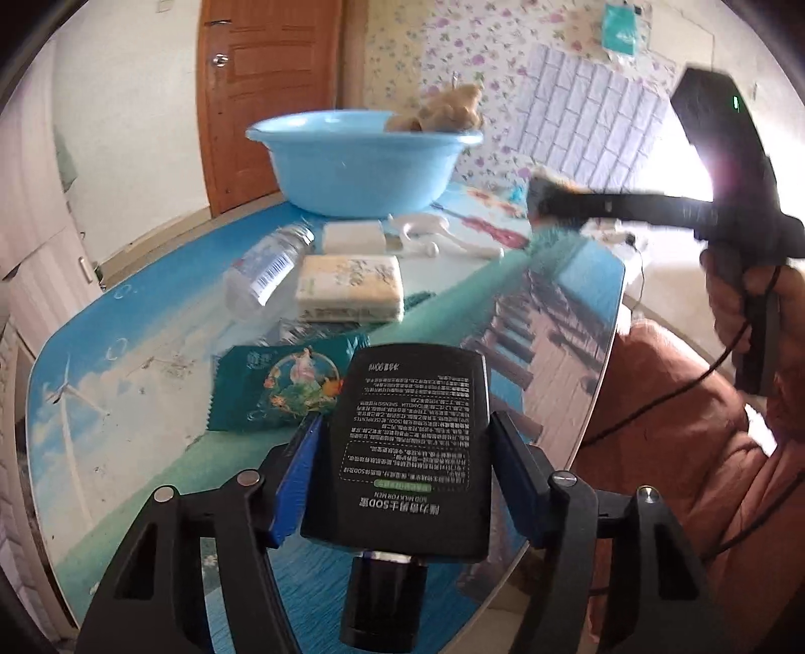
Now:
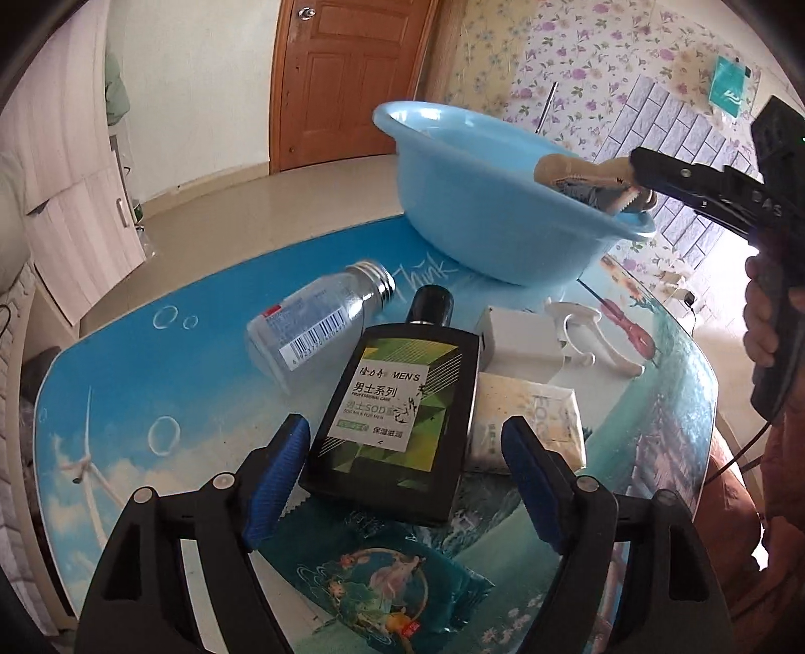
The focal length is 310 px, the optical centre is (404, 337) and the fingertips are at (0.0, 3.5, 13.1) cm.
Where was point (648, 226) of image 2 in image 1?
[471, 132]
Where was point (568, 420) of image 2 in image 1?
[384, 271]
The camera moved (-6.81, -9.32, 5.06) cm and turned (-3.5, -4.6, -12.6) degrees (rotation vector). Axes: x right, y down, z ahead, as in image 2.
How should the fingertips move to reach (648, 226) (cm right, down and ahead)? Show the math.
In image 1: (471, 132)
Lens distortion: too large to triangulate
Estimated depth ~ 15.7 cm
Right of the camera ~ 17.3 cm
Down from the camera ~ -7.8 cm
Offset = (right, down, depth) - fingertips = (17.3, -7.8, 15.7) - (0.0, 3.5, 13.1) = (17.3, -11.3, 2.6) cm
Between the fingers? no
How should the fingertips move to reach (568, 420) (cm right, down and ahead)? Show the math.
In image 1: (384, 271)
Lens distortion: too large to triangulate
Estimated depth ~ 13.4 cm
Right of the camera ~ 8.2 cm
Down from the camera ~ 4.1 cm
Offset = (right, down, depth) - fingertips = (8.2, 4.1, 13.4) - (0.0, 3.5, 13.1) = (8.2, 0.6, 0.3) cm
Between the fingers? no
